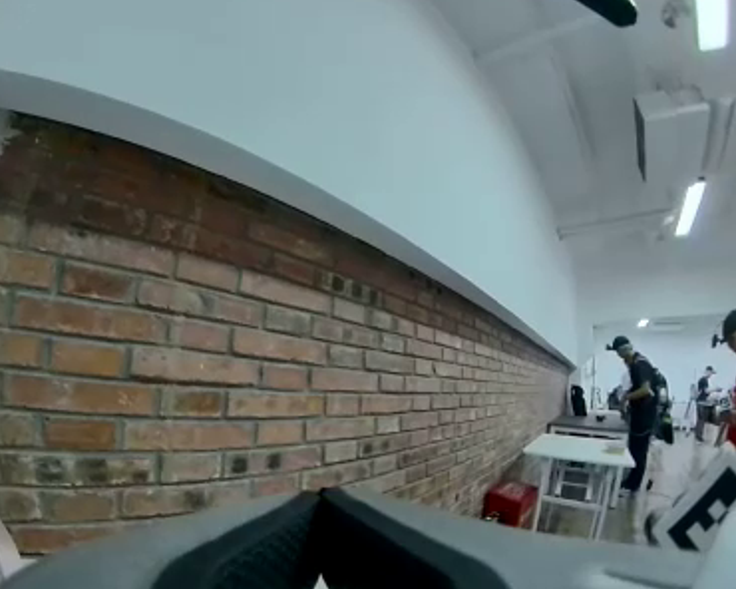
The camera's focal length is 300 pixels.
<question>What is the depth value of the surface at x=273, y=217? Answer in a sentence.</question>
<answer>It's 24.3in away.</answer>
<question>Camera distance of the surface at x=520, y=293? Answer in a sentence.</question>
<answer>It's roughly 57.7in from the lens.</answer>
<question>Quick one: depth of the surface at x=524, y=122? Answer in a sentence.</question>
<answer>It's roughly 91.0in from the lens.</answer>
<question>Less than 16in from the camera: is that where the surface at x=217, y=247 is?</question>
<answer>No</answer>
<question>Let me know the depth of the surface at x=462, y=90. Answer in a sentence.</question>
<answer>The surface at x=462, y=90 sits about 51.5in away.</answer>
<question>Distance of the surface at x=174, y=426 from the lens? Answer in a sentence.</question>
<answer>The surface at x=174, y=426 sits about 15.5in away.</answer>
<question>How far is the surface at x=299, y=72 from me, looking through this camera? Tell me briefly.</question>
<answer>About 20.6in.</answer>
